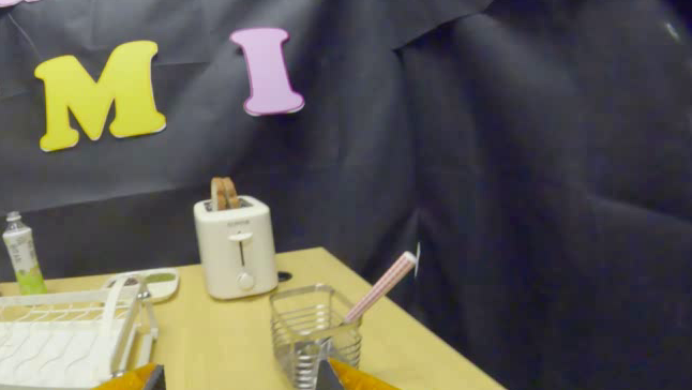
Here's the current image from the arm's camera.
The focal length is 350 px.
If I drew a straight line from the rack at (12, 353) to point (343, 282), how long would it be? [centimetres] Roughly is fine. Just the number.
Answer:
58
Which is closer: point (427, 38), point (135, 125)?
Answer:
point (135, 125)
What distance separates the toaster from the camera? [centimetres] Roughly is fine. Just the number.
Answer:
52
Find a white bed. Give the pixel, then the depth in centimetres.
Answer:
white bed not found
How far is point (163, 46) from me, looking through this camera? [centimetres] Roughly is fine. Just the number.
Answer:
75
